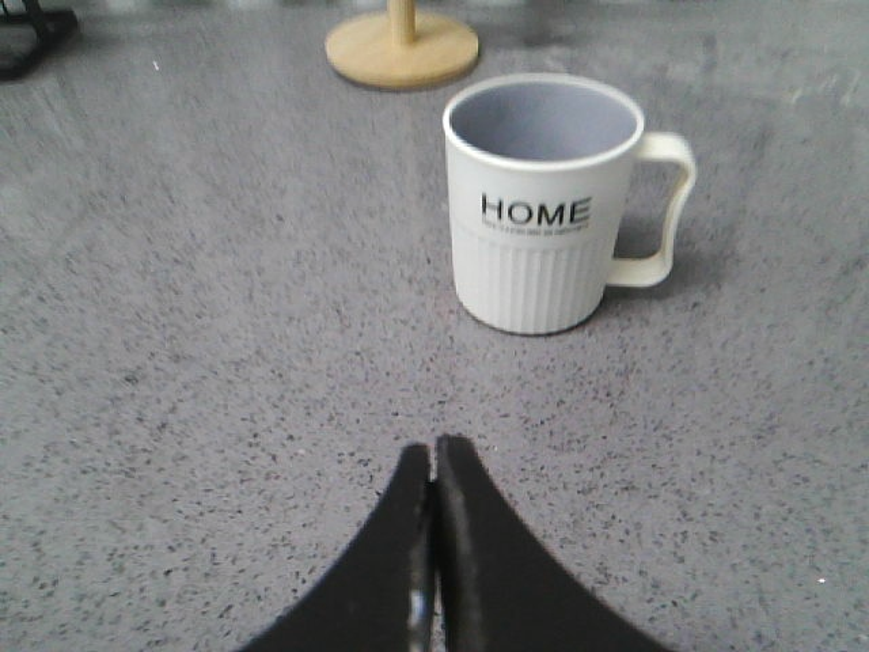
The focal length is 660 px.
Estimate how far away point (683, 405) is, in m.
0.277
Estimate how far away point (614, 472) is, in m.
0.254
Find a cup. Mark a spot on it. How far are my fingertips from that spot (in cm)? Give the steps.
Where the fingertips would meet: at (443, 492), depth ≈ 11.7 cm
Cup: at (545, 146), depth ≈ 31.6 cm
Ahead = object depth − fingertip depth = 31.6 − 11.7 = 19.9 cm
Right of the fingertips ≈ 4.9 cm
Down from the fingertips ≈ -11.1 cm
Total distance = √(ahead² + right² + down²) = √(19.9² + 4.9² + (-11.1)²) = 23.3 cm
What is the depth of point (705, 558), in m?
0.228
